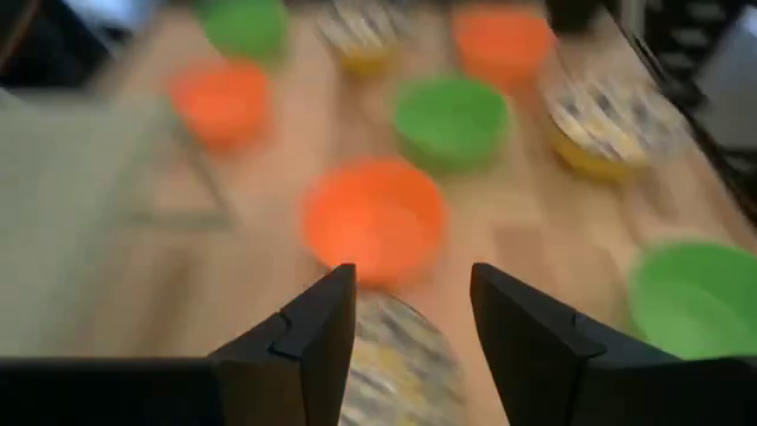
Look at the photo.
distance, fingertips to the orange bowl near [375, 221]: 24 centimetres
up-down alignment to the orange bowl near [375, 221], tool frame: down by 7 centimetres
